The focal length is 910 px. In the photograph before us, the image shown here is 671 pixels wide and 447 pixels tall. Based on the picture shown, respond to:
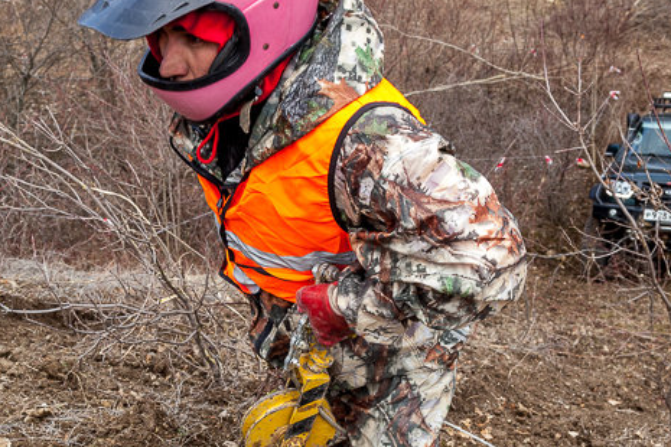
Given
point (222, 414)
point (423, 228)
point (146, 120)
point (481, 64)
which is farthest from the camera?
point (481, 64)

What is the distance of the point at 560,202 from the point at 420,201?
10.0 m

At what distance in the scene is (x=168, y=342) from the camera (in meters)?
3.92

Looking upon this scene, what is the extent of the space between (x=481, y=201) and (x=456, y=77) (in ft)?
31.2

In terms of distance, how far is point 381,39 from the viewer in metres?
2.51

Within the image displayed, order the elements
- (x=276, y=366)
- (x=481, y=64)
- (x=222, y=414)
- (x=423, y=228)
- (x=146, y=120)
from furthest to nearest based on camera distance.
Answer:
(x=481, y=64), (x=146, y=120), (x=222, y=414), (x=276, y=366), (x=423, y=228)

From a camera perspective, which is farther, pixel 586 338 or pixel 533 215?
pixel 533 215

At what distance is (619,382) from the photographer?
231 inches

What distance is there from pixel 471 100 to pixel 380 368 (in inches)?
366

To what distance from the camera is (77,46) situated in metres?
11.1

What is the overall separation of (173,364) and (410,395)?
1.63 m

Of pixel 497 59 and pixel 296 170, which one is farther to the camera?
pixel 497 59

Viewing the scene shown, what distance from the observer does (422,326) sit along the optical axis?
2372 millimetres

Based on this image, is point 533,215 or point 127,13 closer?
point 127,13

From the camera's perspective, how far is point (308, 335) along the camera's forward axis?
2616 millimetres

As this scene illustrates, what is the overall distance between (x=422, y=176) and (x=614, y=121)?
1050 centimetres

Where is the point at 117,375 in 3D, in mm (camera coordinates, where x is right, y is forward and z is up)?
(-914, 3780, -638)

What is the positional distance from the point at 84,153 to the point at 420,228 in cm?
522

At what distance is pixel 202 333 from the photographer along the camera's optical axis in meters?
3.61

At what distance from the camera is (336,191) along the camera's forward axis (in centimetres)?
228

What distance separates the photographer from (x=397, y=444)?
102 inches

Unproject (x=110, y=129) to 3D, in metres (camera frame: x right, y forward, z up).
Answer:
(-1.72, 6.89, 0.72)

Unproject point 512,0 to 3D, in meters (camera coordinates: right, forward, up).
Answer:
(3.27, 16.77, 4.11)
